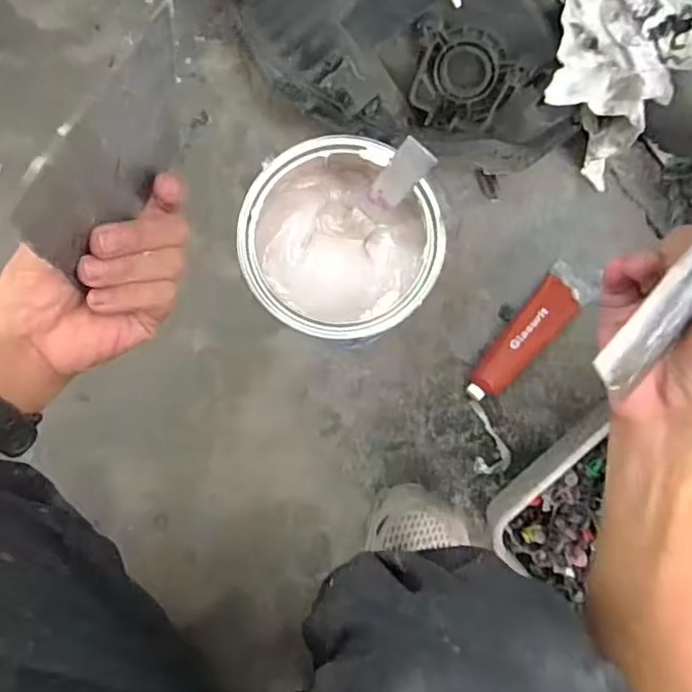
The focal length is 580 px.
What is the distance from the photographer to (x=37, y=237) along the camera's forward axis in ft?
0.78

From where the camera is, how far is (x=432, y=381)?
65.4 cm

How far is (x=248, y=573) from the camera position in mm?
636

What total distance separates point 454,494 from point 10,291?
499 millimetres

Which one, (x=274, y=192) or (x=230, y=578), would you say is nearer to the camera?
(x=274, y=192)

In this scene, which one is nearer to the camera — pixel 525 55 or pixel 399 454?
pixel 525 55

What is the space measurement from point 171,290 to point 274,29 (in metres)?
0.41

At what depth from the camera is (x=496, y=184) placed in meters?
0.66

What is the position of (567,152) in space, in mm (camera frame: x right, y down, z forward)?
(245, -217, 660)

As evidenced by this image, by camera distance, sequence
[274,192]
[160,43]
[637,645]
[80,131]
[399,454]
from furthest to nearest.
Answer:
1. [399,454]
2. [274,192]
3. [637,645]
4. [160,43]
5. [80,131]

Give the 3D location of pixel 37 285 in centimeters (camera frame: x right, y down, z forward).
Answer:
(-15.5, -3.0, 27.8)

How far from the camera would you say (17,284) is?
0.907 feet

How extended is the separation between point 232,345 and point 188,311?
6.6 cm

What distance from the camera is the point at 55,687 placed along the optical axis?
34.9 centimetres

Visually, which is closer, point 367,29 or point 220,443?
point 367,29

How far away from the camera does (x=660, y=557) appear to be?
33.2cm

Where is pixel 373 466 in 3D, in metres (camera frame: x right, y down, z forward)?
(0.027, 0.129, 0.653)

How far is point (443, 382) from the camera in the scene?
2.145 ft

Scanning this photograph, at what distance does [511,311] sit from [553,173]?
0.547 ft

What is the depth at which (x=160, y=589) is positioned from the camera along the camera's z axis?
25.09 inches

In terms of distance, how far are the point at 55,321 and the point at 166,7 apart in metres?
0.17

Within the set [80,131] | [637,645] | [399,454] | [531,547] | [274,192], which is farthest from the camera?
[399,454]

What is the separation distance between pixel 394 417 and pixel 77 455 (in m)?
0.36
